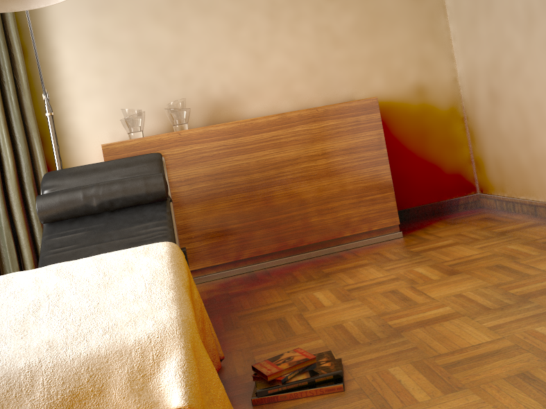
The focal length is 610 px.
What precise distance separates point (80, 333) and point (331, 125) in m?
2.41

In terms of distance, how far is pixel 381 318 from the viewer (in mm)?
2453

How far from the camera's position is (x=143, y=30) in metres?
3.91

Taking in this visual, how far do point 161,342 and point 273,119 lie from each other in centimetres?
227

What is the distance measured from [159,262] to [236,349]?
2.41 ft

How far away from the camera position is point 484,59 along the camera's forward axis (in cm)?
388

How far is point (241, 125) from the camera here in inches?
143

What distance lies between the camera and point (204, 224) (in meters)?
3.64

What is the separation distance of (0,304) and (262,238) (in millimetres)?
2077

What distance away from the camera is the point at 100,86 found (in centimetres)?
390

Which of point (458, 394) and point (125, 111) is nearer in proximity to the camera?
point (458, 394)

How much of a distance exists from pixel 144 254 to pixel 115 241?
0.86 metres

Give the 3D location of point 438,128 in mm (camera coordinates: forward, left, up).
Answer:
(4292, -1183, 538)

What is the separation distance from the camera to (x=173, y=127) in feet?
12.2

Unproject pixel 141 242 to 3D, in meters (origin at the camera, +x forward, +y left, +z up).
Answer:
(2.69, 0.56, -0.16)

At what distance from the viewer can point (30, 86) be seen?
3834 mm

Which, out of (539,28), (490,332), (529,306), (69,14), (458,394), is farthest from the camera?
(69,14)

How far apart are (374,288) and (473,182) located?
73.5 inches

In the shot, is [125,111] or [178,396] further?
[125,111]

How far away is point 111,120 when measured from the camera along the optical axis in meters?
3.93

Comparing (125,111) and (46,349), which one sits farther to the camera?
(125,111)

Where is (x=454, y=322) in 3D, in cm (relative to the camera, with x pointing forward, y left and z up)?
(225, -66, -43)

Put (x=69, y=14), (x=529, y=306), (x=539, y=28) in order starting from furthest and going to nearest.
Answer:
1. (x=69, y=14)
2. (x=539, y=28)
3. (x=529, y=306)
